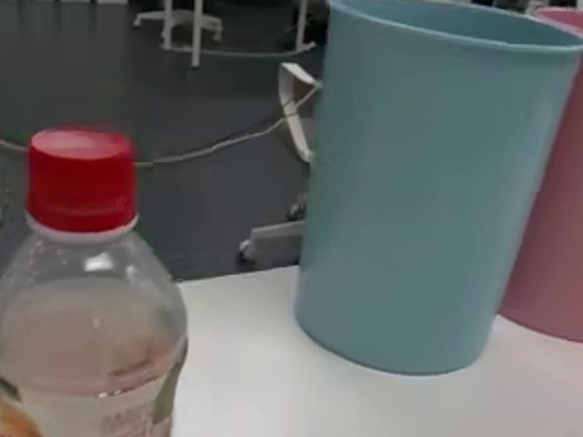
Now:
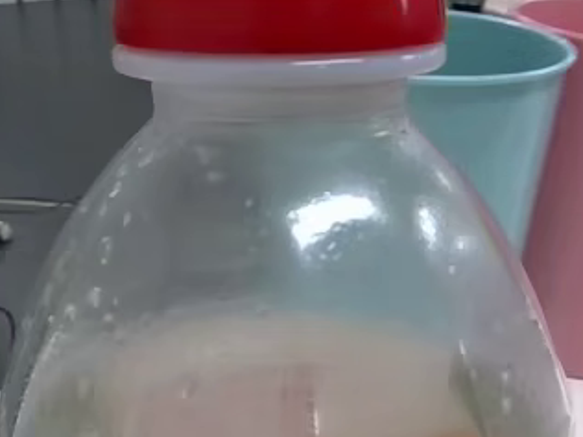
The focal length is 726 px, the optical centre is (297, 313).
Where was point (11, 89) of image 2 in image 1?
[7, 81]
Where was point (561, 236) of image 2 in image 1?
[562, 208]
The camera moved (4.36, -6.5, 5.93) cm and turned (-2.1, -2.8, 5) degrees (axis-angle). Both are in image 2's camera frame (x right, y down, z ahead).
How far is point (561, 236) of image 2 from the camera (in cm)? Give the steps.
Match in image 1: (562, 208)
Lens distortion: small
With the camera's turn undone = (562, 208) rotated by (2.1, 2.8, -5) degrees = (593, 153)
Parallax in y = 153 - 236 = -83 px
Pixels from centre = 153 - 313 = -160 px
Depth = (focal length × move down - pixels from centre × move ahead) / parallax = (726 × (-6.5) - (-160) × 5.93) / (-83) = (-4719 - (-948.8)) / (-83) = -3770.2 / (-83) = 45.4 cm
